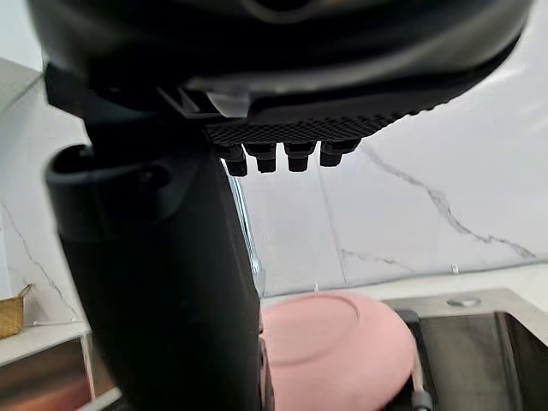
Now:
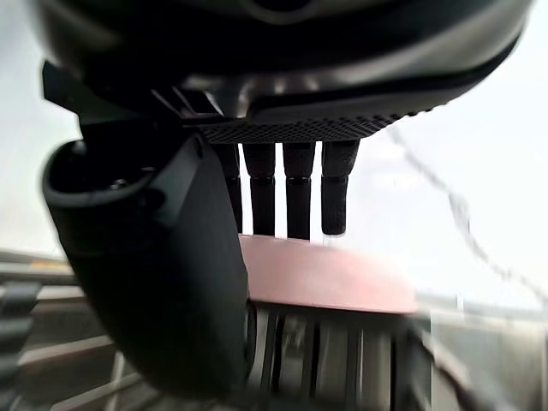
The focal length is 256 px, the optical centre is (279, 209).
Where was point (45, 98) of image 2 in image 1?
on the gripper
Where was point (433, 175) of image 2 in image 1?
[410, 174]
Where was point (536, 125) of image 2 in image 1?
[486, 105]
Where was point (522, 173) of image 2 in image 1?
[483, 152]
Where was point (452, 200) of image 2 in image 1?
[430, 191]
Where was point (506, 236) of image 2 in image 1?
[480, 209]
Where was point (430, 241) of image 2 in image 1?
[421, 229]
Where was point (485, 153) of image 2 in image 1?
[447, 143]
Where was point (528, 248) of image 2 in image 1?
[501, 215]
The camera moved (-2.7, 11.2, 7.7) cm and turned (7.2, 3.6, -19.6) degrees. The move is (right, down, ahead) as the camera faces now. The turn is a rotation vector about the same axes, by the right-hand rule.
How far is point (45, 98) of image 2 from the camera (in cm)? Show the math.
Match in image 1: it moves with the camera, so can't triangulate
Estimated depth ≈ 4.9 cm
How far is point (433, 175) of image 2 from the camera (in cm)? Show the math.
Match in image 1: (410, 174)
Lens distortion: small
Corrected for the turn = (410, 174) rotated by (-7.2, -3.6, 19.6) degrees = (389, 248)
Disparity in y = 248 − 175 = 73 px
Pixels from centre = 248 − 209 = 39 px
Depth = (focal length × move down − pixels from centre × move ahead) ÷ disparity = (256 × 11.2 − 39 × 7.7) ÷ 73 = (2867.2 − 300.3) ÷ 73 = 2566.9 ÷ 73 = 35.2 cm
